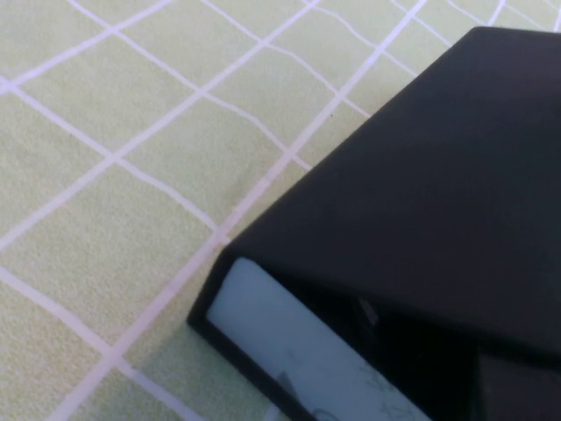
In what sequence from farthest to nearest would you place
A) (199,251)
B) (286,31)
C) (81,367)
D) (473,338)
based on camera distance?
(286,31), (199,251), (81,367), (473,338)

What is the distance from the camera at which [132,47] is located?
0.192m

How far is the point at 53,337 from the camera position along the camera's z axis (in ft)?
0.405

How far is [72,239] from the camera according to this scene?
13.9 cm

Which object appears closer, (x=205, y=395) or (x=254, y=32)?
(x=205, y=395)

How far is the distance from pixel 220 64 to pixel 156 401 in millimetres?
130

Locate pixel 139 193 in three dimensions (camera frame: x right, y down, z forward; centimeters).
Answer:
(-4.0, -0.7, 15.5)

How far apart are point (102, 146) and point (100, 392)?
0.074 meters

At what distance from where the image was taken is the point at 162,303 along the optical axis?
13.8cm

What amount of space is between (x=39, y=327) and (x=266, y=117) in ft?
0.355

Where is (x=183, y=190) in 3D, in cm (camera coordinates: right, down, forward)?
(-2.8, -0.8, 16.1)

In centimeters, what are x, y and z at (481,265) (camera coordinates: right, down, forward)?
(3.6, 0.8, 9.3)

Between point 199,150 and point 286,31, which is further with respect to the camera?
point 286,31

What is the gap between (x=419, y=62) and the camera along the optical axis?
0.258m

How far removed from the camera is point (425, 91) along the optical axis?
15.9 centimetres

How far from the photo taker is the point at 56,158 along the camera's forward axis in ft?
0.503

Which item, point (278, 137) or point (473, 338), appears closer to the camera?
point (473, 338)

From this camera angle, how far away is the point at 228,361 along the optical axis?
0.136 meters

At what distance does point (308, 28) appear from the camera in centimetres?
24.1

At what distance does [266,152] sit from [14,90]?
0.265 feet

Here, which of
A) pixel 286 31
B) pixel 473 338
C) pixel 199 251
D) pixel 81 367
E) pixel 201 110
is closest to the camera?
pixel 473 338

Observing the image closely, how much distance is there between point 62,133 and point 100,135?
0.011m
